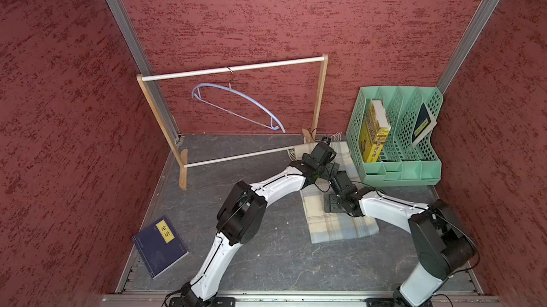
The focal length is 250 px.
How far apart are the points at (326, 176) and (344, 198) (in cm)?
15.7
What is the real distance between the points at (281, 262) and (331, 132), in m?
0.673
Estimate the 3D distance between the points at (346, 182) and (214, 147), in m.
0.687
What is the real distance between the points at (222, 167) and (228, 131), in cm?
23.3
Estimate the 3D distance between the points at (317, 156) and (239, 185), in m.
0.283
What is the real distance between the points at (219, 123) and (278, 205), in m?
0.521
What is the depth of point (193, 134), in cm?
124.2
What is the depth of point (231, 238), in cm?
58.2
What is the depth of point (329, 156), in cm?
78.9
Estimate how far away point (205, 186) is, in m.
1.060
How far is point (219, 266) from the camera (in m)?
0.618
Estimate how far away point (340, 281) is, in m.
0.814
